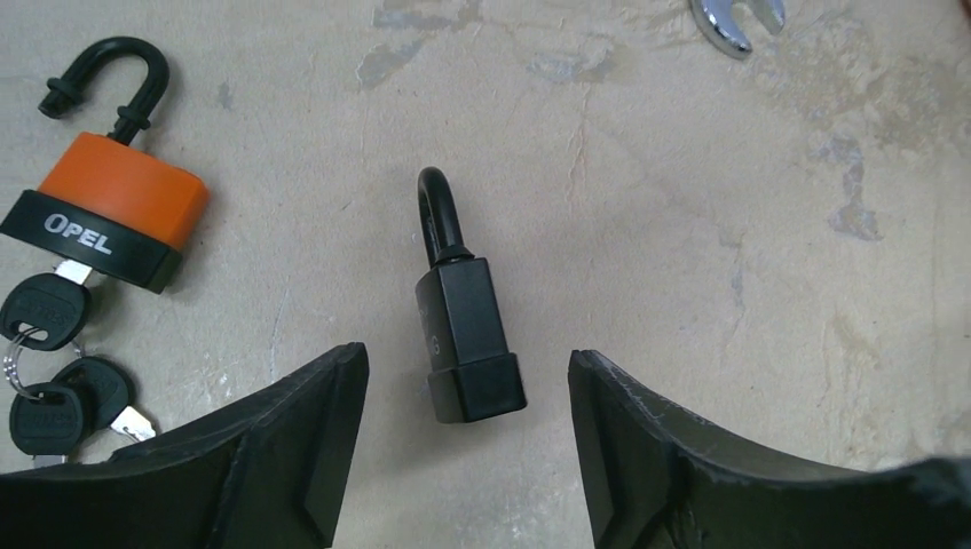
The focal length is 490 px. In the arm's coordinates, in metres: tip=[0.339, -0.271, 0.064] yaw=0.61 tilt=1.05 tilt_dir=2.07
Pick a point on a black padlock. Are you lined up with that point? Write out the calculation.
Black padlock: at (473, 378)
Where the gripper would land, going straight down: (466, 359)
Error right in the image: about 0.001 m
Error up in the image: about -0.006 m
Image right, in the arm's axes = (cos(yaw), sin(yaw)) = (cos(0.61), sin(0.61)) = (0.820, 0.573)
Image up, in the arm's axes = (-sin(yaw), cos(yaw)) = (-0.573, 0.820)
Move = error right * image right + error up * image up = 0.001 * (0.820, 0.573) + (-0.006) * (-0.573, 0.820) = (0.004, -0.004) m
Target = tip + move = (0.339, -0.271) + (0.004, -0.004) = (0.343, -0.275) m
Length of the move = sqrt(0.004^2 + (-0.004)^2) = 0.006 m
Lined up (within 0.02 m)? 0.006 < 0.02, so yes
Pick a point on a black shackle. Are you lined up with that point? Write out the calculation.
Black shackle: at (447, 251)
Where the gripper would land, going straight down: (466, 359)
Error right in the image: about -0.006 m
Error up in the image: about 0.033 m
Image right, in the arm's axes = (cos(yaw), sin(yaw)) = (cos(0.61), sin(0.61)) = (0.820, 0.573)
Image up, in the arm's axes = (-sin(yaw), cos(yaw)) = (-0.573, 0.820)
Move = error right * image right + error up * image up = -0.006 * (0.820, 0.573) + 0.033 * (-0.573, 0.820) = (-0.024, 0.024) m
Target = tip + move = (0.339, -0.271) + (-0.024, 0.024) = (0.315, -0.247) m
Length of the move = sqrt((-0.024)^2 + 0.024^2) = 0.034 m
Lined up (within 0.02 m)? 0.034 >= 0.02, so no
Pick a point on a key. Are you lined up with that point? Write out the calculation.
Key: at (89, 374)
Where the gripper would land, going straight down: (466, 359)
Error right in the image: about -0.122 m
Error up in the image: about -0.006 m
Image right, in the arm's axes = (cos(yaw), sin(yaw)) = (cos(0.61), sin(0.61)) = (0.820, 0.573)
Image up, in the arm's axes = (-sin(yaw), cos(yaw)) = (-0.573, 0.820)
Move = error right * image right + error up * image up = -0.122 * (0.820, 0.573) + (-0.006) * (-0.573, 0.820) = (-0.097, -0.075) m
Target = tip + move = (0.339, -0.271) + (-0.097, -0.075) = (0.242, -0.346) m
Length of the move = sqrt((-0.097)^2 + (-0.075)^2) = 0.123 m
Lined up (within 0.02 m)? 0.123 >= 0.02, so no
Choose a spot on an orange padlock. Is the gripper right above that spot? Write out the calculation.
Orange padlock: at (109, 214)
Where the gripper would land, going straight down: (466, 359)
Error right in the image: about -0.114 m
Error up in the image: about 0.044 m
Image right, in the arm's axes = (cos(yaw), sin(yaw)) = (cos(0.61), sin(0.61)) = (0.820, 0.573)
Image up, in the arm's axes = (-sin(yaw), cos(yaw)) = (-0.573, 0.820)
Move = error right * image right + error up * image up = -0.114 * (0.820, 0.573) + 0.044 * (-0.573, 0.820) = (-0.119, -0.029) m
Target = tip + move = (0.339, -0.271) + (-0.119, -0.029) = (0.220, -0.300) m
Length of the move = sqrt((-0.119)^2 + (-0.029)^2) = 0.122 m
Lined up (within 0.02 m)? 0.122 >= 0.02, so no
